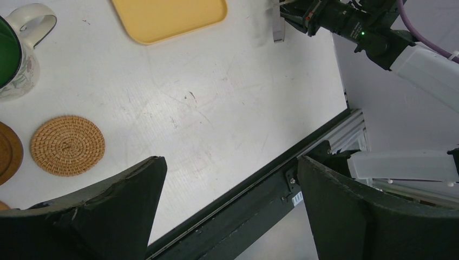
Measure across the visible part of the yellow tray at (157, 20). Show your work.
True span ≈ 18.8 cm
Edge pixels: (122, 22), (218, 22)
Span in the image = 218 − 122 = 96 px
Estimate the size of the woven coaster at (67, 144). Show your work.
True span ≈ 9.7 cm
Edge pixels: (67, 116), (67, 176)
Span in the image = 176 − 116 = 60 px
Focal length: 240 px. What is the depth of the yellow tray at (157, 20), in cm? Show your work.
Depth = focal length × true span / span in the image = 240 × 18.8 / 96 = 47.0 cm
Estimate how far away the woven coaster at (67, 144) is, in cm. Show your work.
Depth = focal length × true span / span in the image = 240 × 9.7 / 60 = 38.8 cm
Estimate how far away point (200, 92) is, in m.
0.492
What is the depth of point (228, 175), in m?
0.542
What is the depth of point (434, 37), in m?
0.565
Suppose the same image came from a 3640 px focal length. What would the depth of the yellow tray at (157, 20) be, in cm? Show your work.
Depth = focal length × true span / span in the image = 3640 × 18.8 / 96 = 712.8 cm
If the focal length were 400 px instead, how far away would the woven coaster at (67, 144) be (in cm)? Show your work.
Depth = focal length × true span / span in the image = 400 × 9.7 / 60 = 64.7 cm
